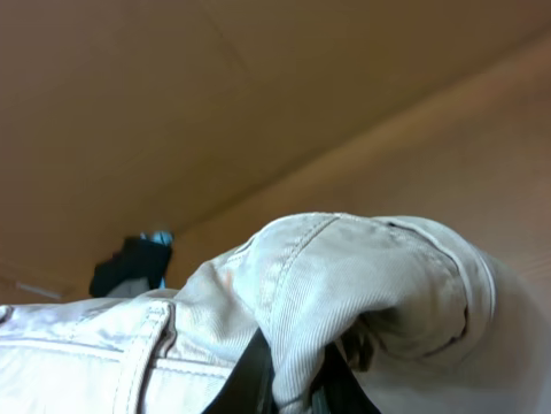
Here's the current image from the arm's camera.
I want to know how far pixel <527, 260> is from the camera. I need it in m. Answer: 0.514
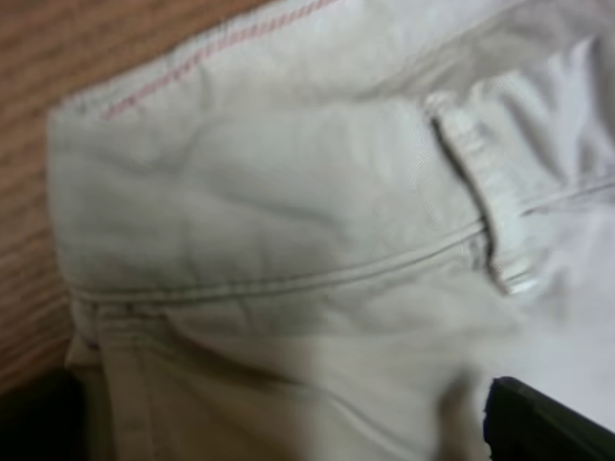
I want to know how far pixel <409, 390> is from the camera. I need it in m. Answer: 0.117
